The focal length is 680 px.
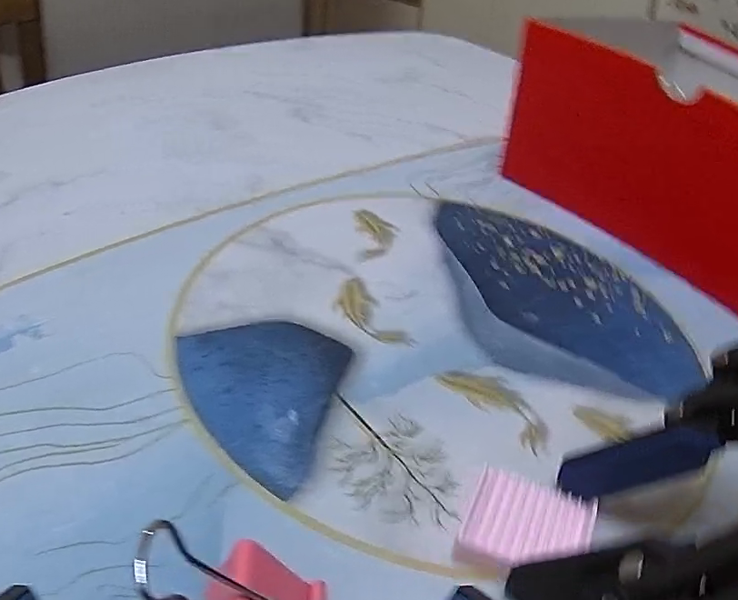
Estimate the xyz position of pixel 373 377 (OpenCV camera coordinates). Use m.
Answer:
(0.002, 0.030, 0.264)

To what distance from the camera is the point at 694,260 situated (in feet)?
1.171

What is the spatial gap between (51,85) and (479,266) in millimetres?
417

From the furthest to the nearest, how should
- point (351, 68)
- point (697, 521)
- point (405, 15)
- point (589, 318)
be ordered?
point (405, 15) > point (351, 68) > point (589, 318) > point (697, 521)

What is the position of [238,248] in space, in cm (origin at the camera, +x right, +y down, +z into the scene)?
(-6.3, -2.6, 32.9)

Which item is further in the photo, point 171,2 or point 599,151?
point 171,2

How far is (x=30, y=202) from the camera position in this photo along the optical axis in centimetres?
35.8

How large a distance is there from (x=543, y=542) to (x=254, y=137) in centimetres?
33.5

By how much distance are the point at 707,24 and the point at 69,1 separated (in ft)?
5.698

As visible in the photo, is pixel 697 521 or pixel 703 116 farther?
pixel 703 116

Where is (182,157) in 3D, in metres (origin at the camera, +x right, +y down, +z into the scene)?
(-0.113, -0.092, 0.414)

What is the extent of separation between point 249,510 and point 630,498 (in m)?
0.137

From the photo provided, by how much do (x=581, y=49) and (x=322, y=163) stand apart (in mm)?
173

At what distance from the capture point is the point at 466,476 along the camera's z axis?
0.228 metres

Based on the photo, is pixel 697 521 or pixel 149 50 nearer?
pixel 697 521

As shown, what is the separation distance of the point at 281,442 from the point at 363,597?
6.6 cm

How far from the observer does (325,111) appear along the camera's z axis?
0.500 meters

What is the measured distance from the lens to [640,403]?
272 mm

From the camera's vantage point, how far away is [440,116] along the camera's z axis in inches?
20.38

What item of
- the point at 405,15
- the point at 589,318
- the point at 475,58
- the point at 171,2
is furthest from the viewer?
the point at 405,15

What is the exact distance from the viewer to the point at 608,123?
369 mm

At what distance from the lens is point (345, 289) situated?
31.0 centimetres

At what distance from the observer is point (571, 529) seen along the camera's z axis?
0.203 m
